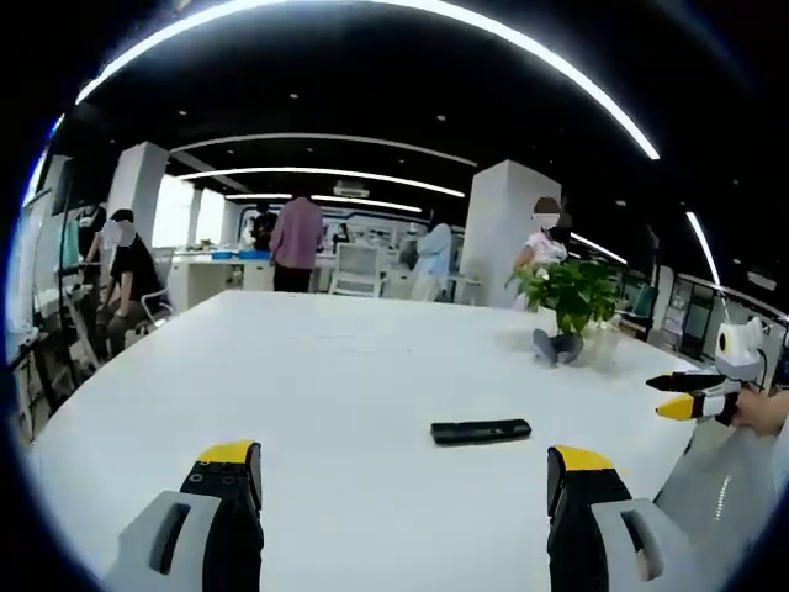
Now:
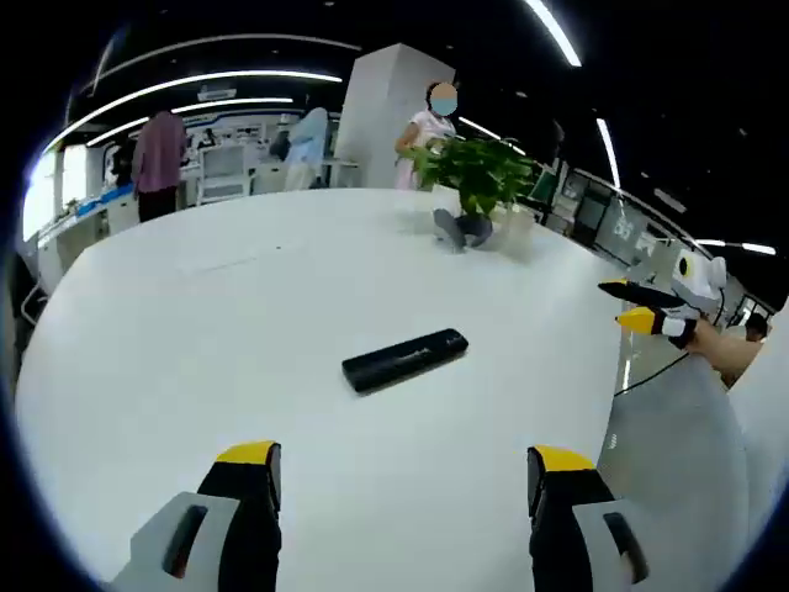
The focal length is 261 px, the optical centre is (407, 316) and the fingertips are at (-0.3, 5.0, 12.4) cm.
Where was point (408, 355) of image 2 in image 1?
[483, 429]
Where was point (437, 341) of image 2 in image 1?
[508, 425]
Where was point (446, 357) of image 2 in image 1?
[513, 436]
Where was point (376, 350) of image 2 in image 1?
[459, 422]
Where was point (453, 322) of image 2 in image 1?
[525, 415]
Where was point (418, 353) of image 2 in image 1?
[491, 430]
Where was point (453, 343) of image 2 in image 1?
[519, 428]
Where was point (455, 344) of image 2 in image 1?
[521, 429]
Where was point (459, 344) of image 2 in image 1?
[524, 430]
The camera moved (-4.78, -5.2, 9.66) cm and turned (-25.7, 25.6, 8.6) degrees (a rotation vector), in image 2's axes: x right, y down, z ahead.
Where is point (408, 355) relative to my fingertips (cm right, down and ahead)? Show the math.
Match in image 1: (483, 429)
Lens distortion: too large to triangulate
Depth ≈ 27.6 cm
Right of the camera = (x − centre x) × depth / focal length = (408 − 407) × 27.6 / 261 = 0.1 cm
Down from the camera = (y − centre y) × depth / focal length = (355 − 316) × 27.6 / 261 = 4.1 cm
Offset = (right, down, depth) − fingertips = (0.1, 4.1, 27.6) − (-0.3, 5.0, 12.4) = (0.4, -0.9, 15.2) cm
If I closed now, would that point be between the fingertips? no
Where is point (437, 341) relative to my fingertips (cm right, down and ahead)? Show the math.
Match in image 1: (508, 425)
Lens distortion: too large to triangulate
Depth ≈ 30.3 cm
Right of the camera = (x − centre x) × depth / focal length = (437 − 407) × 30.3 / 261 = 3.5 cm
Down from the camera = (y − centre y) × depth / focal length = (341 − 316) × 30.3 / 261 = 2.9 cm
Offset = (right, down, depth) − fingertips = (3.5, 2.9, 30.3) − (-0.3, 5.0, 12.4) = (3.8, -2.1, 17.9) cm
If I closed now, would that point be between the fingertips? no
